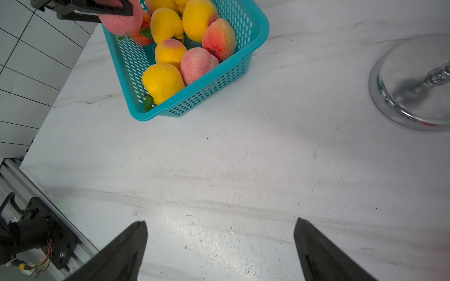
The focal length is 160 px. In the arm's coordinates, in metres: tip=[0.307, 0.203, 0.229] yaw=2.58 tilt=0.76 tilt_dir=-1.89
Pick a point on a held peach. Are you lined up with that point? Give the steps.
Held peach: at (122, 22)
Where the gripper would land if lowered vertically: (245, 201)
Gap right in the picture ≈ -0.188 m
Gap up in the picture ≈ 0.276 m
Picture right, in the arm's axes = (cos(yaw), sin(yaw)) = (cos(2.58), sin(2.58)) = (-0.846, 0.533)
Picture up, in the arm's axes = (-sin(yaw), cos(yaw)) = (-0.533, -0.846)
Move = gap right × picture right + gap up × picture up = -0.188 × (-0.846, 0.533) + 0.276 × (-0.533, -0.846) = (0.012, -0.334) m
New position = tip + move = (0.307, 0.203) + (0.012, -0.334) = (0.319, -0.131) m
Distance to move = √(0.012² + (-0.334)²) = 0.334 m
Lined up (within 0.02 m)? 0.334 ≥ 0.02, so no
